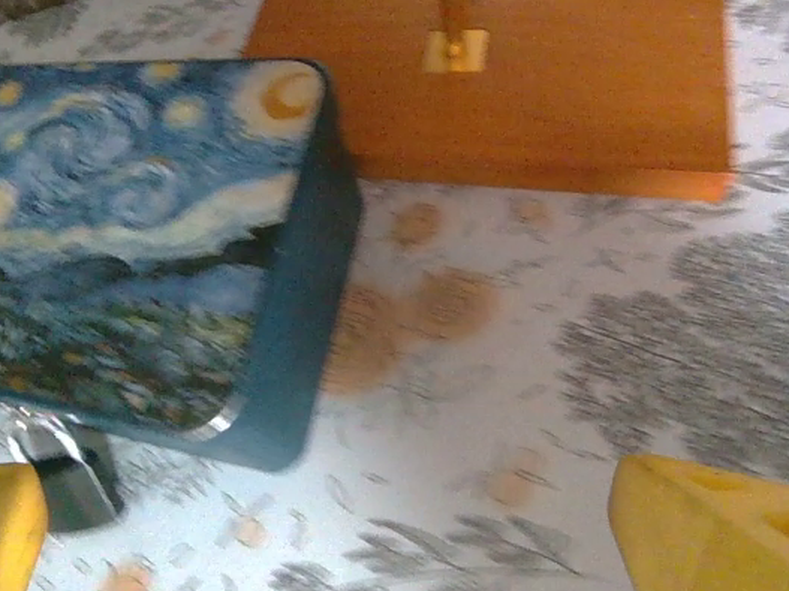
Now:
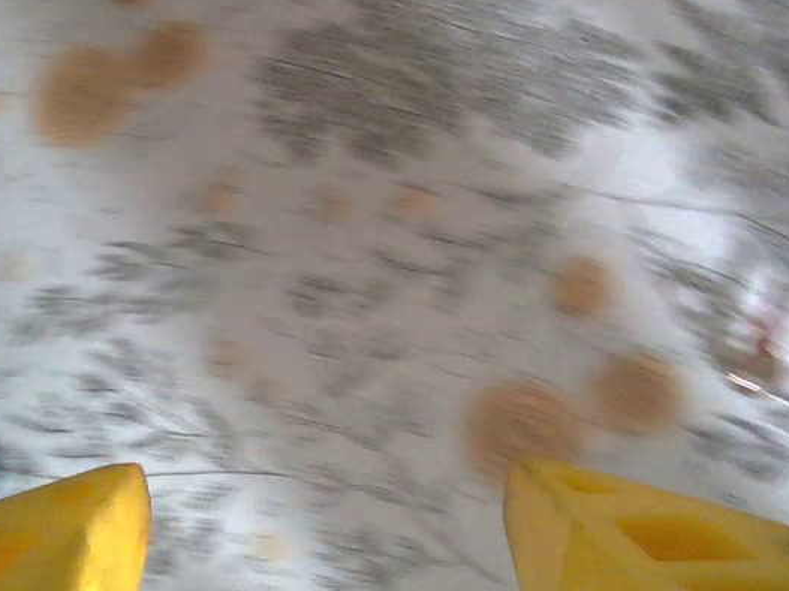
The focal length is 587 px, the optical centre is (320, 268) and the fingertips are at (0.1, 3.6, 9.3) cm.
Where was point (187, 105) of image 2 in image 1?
[472, 363]
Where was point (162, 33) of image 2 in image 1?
[442, 280]
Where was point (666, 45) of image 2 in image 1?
out of view
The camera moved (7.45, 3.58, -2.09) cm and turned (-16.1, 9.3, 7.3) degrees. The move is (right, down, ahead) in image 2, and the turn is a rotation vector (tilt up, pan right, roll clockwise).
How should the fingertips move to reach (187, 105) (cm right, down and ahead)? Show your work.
In image 1: (472, 363)
Lens distortion: small
Corrected for the turn = (472, 363) rotated by (16.1, -9.3, -7.3) degrees = (373, 183)
Shift in x = 373 - 187 = 186 px
Pixels from centre = 373 - 320 = 53 px
Depth = (focal length · move right - pixels from centre · move ahead) / shift = (587 · 7.45 - 53 · (-2.09)) / 186 = (4373.15 - (-110.77)) / 186 = 4483.92 / 186 = 24.1 cm
Right of the camera = (x - centre x) · depth / focal length = (187 - 320) · 24.1 / 587 = -5.5 cm
Down from the camera = (y - centre y) · depth / focal length = (105 - 268) · 24.1 / 587 = -6.7 cm
From the fingertips = (right, down, depth) - fingertips = (-5.5, -6.7, 24.1) - (0.1, 3.6, 9.3) = (-5.6, -10.3, 14.8) cm
Would closing now pinch that exact spot? no
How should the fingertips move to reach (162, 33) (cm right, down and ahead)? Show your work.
In image 1: (442, 280)
Lens distortion: small
Corrected for the turn = (442, 280) rotated by (16.1, -9.3, -7.3) degrees = (337, 103)
Shift in x = 337 - 162 = 175 px
Pixels from centre = 337 - 320 = 17 px
Depth = (focal length · move right - pixels from centre · move ahead) / shift = (587 · 7.45 - 17 · (-2.09)) / 175 = (4373.15 - (-35.53)) / 175 = 4408.68 / 175 = 25.2 cm
Right of the camera = (x - centre x) · depth / focal length = (162 - 320) · 25.2 / 587 = -6.8 cm
Down from the camera = (y - centre y) · depth / focal length = (33 - 268) · 25.2 / 587 = -10.1 cm
From the fingertips = (right, down, depth) - fingertips = (-6.8, -10.1, 25.2) - (0.1, 3.6, 9.3) = (-6.9, -13.7, 15.9) cm
Would closing now pinch that exact spot? no
